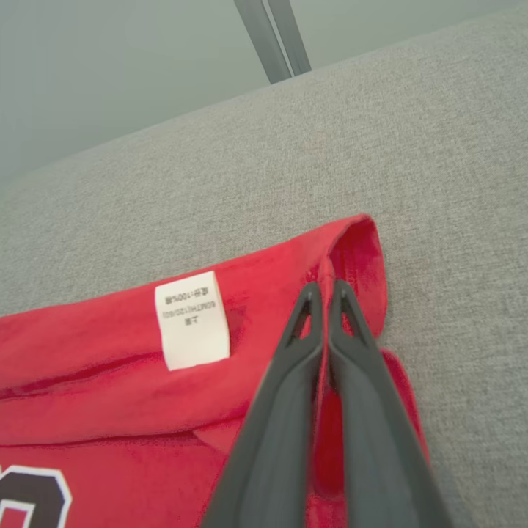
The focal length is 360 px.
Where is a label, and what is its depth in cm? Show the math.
Position in the image: (191, 310)
Edge pixels: (183, 279), (200, 363)
Size in pixels = √((200 − 183)² + (363 − 279)²) = 86 px
Actual size ≈ 3.3 cm
Depth = focal length × actual size ÷ size in pixels = 360 × 3.3 ÷ 86 = 13.8 cm
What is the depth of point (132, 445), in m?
0.14
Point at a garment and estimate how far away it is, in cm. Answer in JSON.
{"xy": [37, 426], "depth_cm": 15.3}
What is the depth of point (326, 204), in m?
0.19
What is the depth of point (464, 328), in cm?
13.1
